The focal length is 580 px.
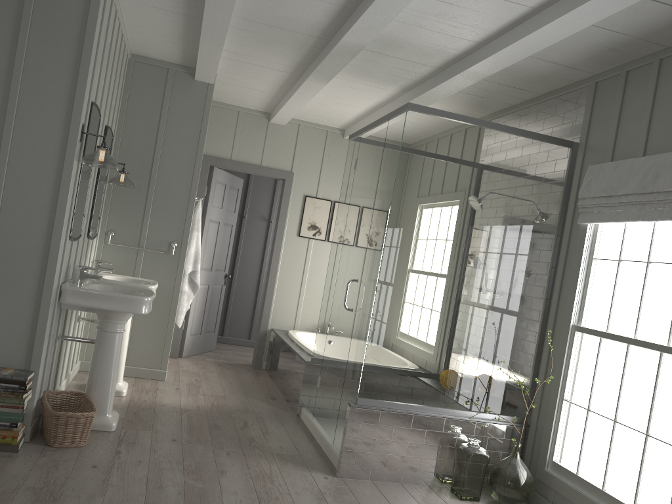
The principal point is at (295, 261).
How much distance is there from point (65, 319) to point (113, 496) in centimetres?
150

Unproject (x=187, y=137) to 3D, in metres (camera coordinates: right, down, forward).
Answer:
(-0.96, -1.10, 5.14)

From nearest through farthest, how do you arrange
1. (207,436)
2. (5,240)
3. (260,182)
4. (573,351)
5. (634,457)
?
1. (634,457)
2. (5,240)
3. (573,351)
4. (207,436)
5. (260,182)

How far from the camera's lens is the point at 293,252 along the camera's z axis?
644 cm

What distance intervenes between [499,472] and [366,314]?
1.25m

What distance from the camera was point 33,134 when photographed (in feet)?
10.7

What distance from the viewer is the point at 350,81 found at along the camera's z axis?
4.74 m

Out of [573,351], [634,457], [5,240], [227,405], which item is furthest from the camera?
[227,405]

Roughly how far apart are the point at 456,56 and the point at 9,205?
115 inches

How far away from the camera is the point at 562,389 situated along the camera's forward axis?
359 centimetres

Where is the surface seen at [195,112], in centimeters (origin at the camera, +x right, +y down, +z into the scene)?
(-88, -132, 515)

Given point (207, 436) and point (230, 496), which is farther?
point (207, 436)

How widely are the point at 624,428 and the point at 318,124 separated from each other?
4.36 metres

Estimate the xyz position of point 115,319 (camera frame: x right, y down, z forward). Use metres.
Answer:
(-1.15, 0.38, 3.70)

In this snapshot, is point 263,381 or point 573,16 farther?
point 263,381

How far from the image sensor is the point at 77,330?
4632 millimetres

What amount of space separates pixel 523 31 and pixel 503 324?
179 centimetres

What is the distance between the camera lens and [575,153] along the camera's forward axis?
383cm

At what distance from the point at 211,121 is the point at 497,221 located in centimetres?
350

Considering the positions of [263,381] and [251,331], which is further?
[251,331]

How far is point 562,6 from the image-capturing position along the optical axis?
2850 mm

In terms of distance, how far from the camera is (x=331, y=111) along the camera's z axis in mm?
5812

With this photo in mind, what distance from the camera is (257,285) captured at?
7.69m
